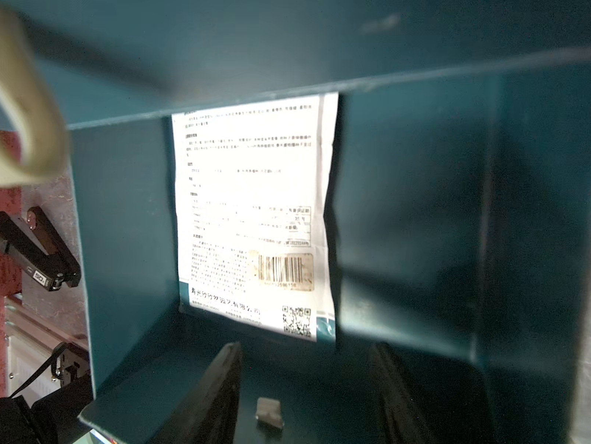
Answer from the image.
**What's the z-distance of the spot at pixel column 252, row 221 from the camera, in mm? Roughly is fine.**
roughly 141mm

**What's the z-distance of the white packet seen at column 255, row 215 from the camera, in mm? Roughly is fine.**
roughly 140mm

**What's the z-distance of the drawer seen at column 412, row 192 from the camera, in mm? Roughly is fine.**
roughly 110mm

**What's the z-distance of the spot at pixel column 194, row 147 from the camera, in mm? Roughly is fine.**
roughly 152mm

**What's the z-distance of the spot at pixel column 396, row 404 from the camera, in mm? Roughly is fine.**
roughly 70mm

